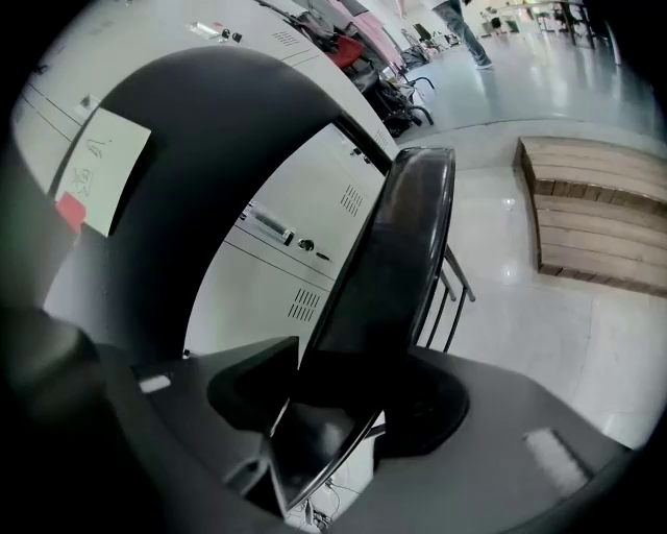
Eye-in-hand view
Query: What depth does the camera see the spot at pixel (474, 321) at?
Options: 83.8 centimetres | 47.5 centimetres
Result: 47.5 centimetres
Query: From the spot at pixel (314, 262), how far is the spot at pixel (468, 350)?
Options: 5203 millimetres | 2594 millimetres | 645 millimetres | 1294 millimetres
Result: 645 millimetres
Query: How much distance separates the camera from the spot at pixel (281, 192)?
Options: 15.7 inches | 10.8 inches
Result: 10.8 inches
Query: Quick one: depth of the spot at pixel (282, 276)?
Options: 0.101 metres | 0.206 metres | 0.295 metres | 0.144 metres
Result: 0.295 metres
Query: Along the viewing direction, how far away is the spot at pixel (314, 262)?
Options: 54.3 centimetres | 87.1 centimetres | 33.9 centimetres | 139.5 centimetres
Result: 33.9 centimetres
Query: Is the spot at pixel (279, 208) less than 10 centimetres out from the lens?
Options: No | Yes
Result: No
